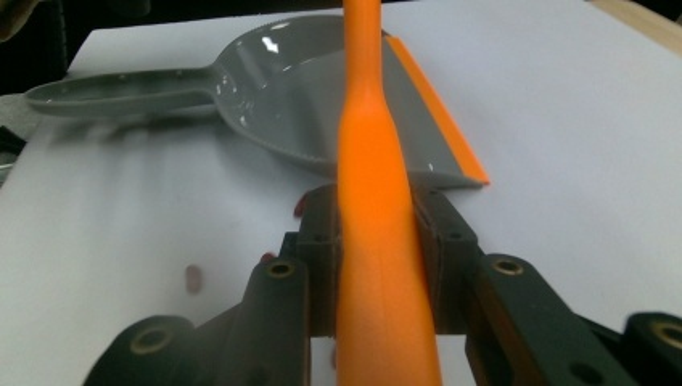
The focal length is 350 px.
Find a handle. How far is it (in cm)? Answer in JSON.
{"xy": [145, 92], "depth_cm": 20.5}
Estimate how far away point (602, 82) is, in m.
0.264
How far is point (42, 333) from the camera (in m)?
0.149
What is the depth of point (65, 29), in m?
0.276
